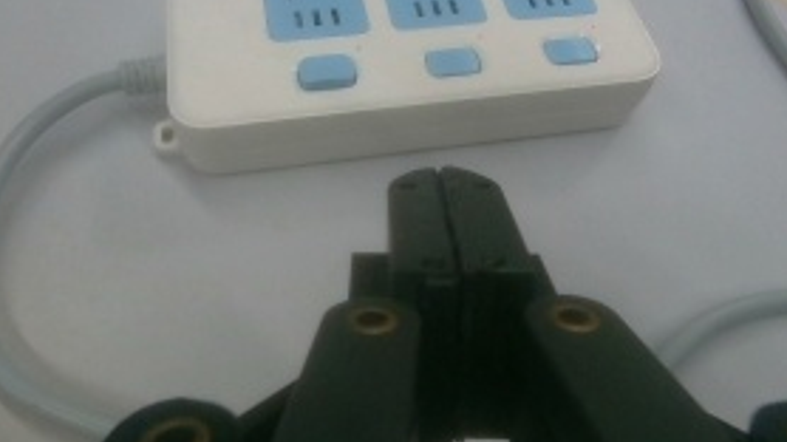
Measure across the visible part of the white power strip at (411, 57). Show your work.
True size ≈ 16.3 cm
Edge pixels: (169, 75), (649, 40)
Size in pixels = sqrt((649 - 169)^2 + (75 - 40)^2) = 481 px
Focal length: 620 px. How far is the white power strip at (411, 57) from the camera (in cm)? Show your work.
Distance from the camera = focal length * true size / size in pixels = 620 * 16.3 / 481 = 21.0 cm
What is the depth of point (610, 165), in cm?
22.3
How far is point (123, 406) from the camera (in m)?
0.170
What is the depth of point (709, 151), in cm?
23.0
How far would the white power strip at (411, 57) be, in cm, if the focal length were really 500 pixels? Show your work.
Distance from the camera = focal length * true size / size in pixels = 500 * 16.3 / 481 = 16.9 cm
